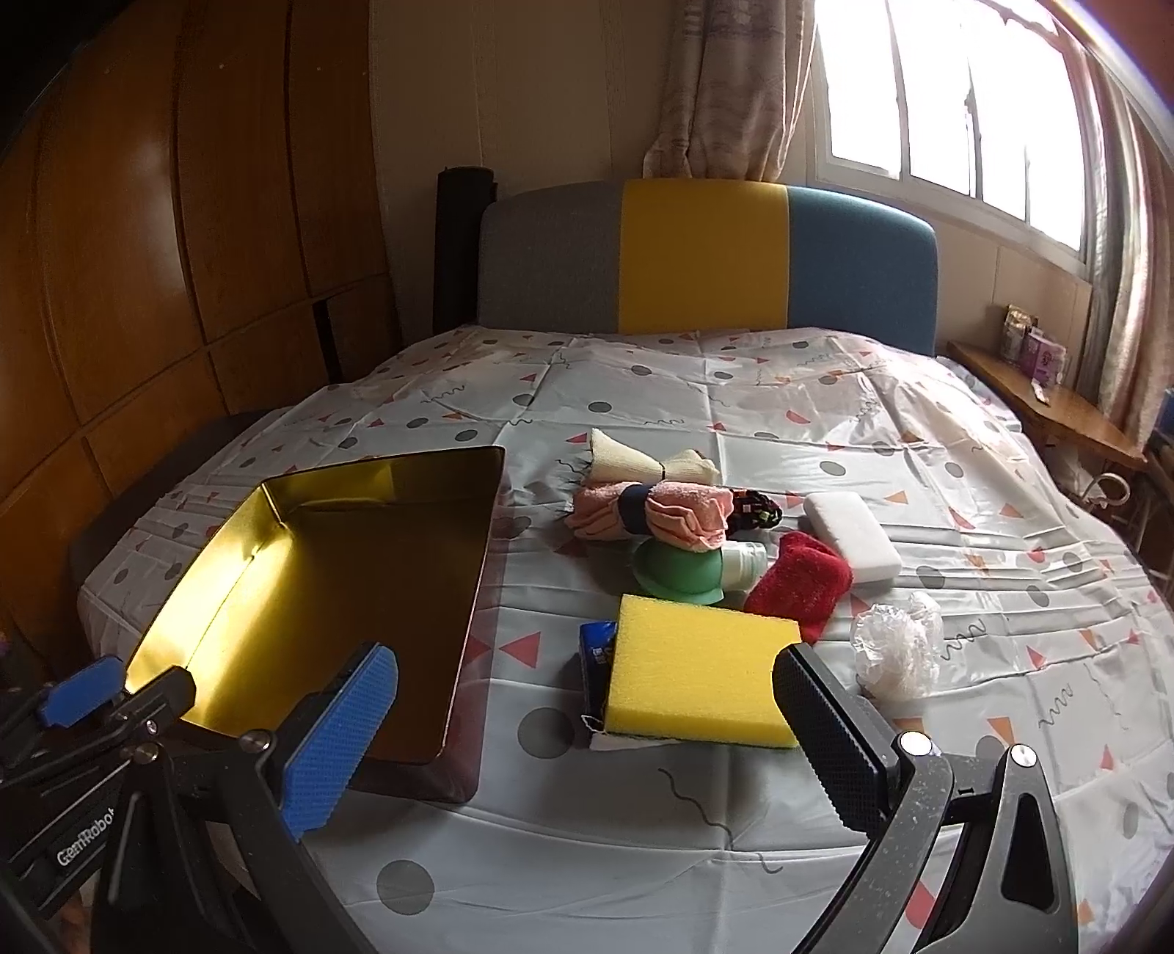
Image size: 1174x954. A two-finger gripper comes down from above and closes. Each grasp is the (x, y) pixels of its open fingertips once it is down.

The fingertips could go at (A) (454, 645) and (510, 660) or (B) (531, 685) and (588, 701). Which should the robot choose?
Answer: A

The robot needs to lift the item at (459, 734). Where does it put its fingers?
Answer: [[457, 647], [506, 662]]

